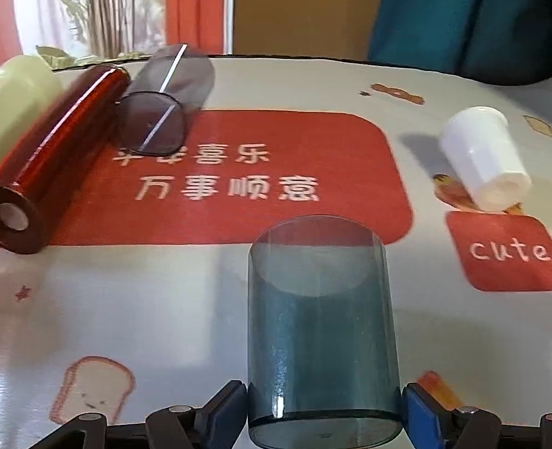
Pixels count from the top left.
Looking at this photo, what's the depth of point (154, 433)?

8.5 centimeters

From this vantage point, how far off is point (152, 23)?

63.0 centimeters

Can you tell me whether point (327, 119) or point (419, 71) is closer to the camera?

point (327, 119)

